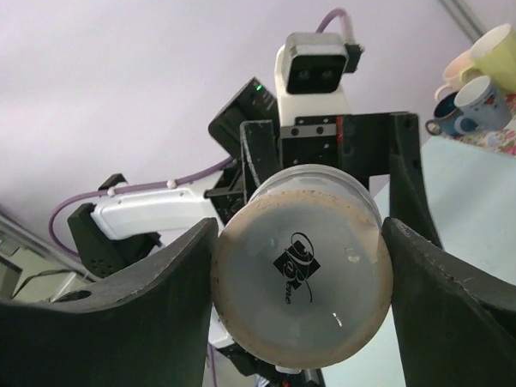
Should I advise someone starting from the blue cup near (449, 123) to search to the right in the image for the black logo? no
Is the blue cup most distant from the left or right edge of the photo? left
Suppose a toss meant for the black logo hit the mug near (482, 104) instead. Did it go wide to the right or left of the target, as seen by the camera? right
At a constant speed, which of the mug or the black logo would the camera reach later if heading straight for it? the mug
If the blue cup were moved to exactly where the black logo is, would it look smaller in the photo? no
